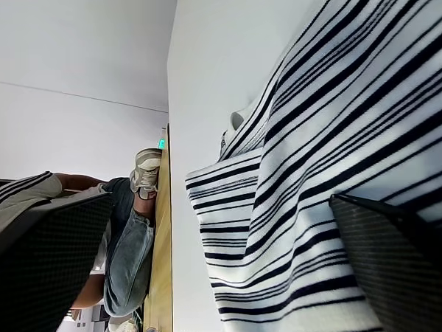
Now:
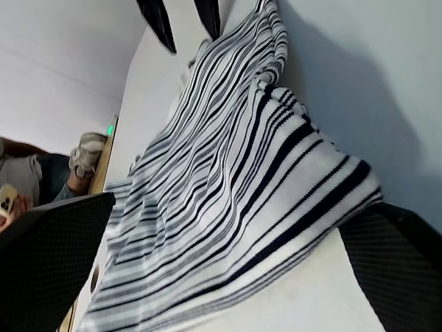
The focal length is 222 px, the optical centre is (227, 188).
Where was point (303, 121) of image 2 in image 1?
moved
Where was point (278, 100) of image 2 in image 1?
moved
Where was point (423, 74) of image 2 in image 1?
out of view
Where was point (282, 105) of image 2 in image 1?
moved
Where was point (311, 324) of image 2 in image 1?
out of view
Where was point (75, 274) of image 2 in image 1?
on the gripper
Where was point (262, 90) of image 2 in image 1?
moved
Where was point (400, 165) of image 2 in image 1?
out of view
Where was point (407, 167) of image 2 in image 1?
out of view
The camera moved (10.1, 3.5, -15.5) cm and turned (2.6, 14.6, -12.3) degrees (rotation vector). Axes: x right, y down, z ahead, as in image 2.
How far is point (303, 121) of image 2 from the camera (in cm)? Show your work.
Match in image 1: it moved, so can't triangulate
Depth ~ 8.7 cm
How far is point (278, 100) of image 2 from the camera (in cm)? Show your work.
Match in image 1: it moved, so can't triangulate
Depth ~ 9.6 cm
